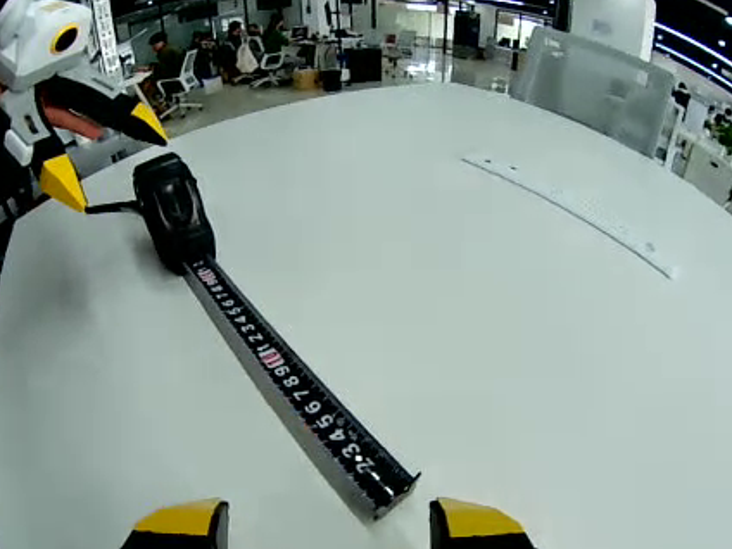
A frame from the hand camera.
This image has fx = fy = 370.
Give me the range from the camera to point (420, 246). Use a full sentence.
Answer:
The distance between the lens and point (420, 246) is 11.9 in.
Which is more close to camera, point (555, 403) or point (107, 254)? Use a full sentence.
Answer:
Of point (555, 403) and point (107, 254), nearest the camera position is point (555, 403).
From where the camera stands, is point (44, 204) or point (135, 308) closer? Use a full sentence.
Answer:
Between point (44, 204) and point (135, 308), the one that comes first in depth is point (135, 308).
Q: distance between point (107, 254) and point (420, 246)? Use a full sentence.
Answer:
From point (107, 254) to point (420, 246) it is 11.7 in.
How much distance lies between point (247, 301) and point (555, 403), point to point? Use a full sentence.
Answer:
The distance of point (247, 301) from point (555, 403) is about 8.0 in.
Work out how far point (563, 460) is from the camera's viewpoint. Use a full sentence.
Answer:
The distance from the camera to point (563, 460) is 6.3 in.
How far does the camera sit from point (247, 301)? Use a full sentence.
Answer:
Looking through the camera, point (247, 301) is about 9.1 in away.
